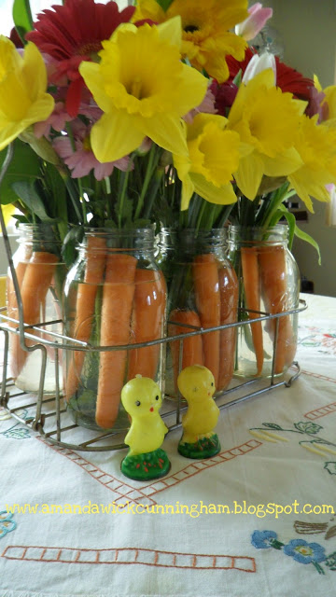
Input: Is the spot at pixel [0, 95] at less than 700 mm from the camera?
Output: Yep
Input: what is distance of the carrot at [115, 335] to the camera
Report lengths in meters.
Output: 0.643 m
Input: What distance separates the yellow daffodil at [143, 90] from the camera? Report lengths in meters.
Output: 0.584 m
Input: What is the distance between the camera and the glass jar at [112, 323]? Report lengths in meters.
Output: 0.645 m
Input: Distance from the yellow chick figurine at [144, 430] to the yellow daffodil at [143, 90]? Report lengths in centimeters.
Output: 25.5 cm
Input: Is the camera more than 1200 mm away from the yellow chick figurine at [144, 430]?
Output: Nope
